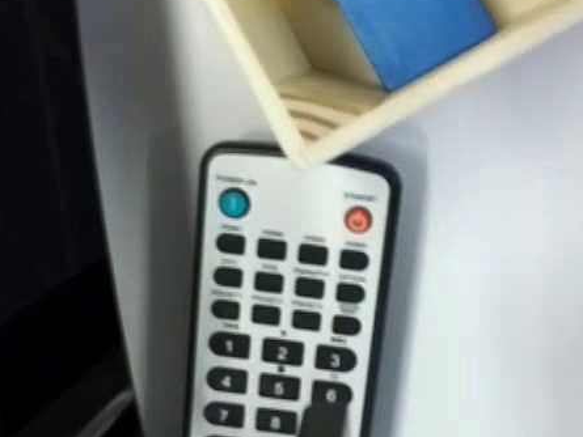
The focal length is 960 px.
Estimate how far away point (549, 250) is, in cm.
26.1
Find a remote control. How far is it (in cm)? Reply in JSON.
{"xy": [291, 223], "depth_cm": 24.1}
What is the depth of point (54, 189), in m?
1.058
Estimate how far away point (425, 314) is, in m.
0.267
